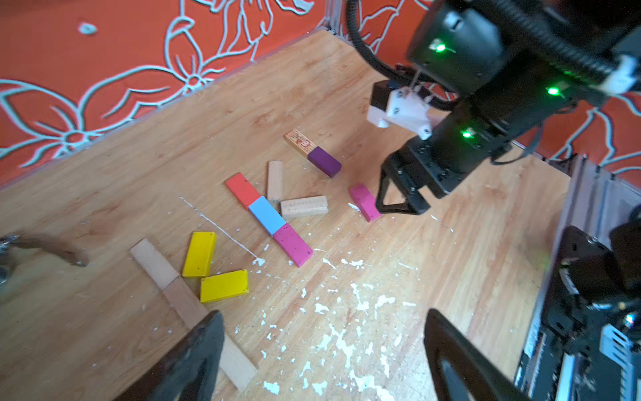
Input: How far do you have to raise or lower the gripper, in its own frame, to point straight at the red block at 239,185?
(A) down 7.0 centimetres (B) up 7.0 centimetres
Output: (A) down 7.0 centimetres
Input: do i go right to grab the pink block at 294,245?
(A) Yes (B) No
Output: (B) No
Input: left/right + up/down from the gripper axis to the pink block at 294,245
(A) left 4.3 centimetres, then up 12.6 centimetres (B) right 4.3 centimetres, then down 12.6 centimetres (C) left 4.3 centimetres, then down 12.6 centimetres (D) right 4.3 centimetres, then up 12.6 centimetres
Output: (C) left 4.3 centimetres, then down 12.6 centimetres
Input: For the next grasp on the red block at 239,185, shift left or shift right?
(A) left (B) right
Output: (A) left
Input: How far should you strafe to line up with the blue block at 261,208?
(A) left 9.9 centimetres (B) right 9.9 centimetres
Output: (A) left 9.9 centimetres
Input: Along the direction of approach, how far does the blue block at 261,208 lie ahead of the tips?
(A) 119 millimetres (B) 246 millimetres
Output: (B) 246 millimetres
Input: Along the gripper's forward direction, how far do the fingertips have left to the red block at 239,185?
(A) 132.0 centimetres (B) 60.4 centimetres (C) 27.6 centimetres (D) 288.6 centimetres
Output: (C) 27.6 centimetres
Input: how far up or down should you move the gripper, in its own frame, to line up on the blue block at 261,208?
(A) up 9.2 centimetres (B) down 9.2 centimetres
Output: (B) down 9.2 centimetres
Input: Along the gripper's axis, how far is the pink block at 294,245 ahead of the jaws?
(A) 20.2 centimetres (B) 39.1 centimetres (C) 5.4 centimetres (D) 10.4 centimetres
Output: (A) 20.2 centimetres
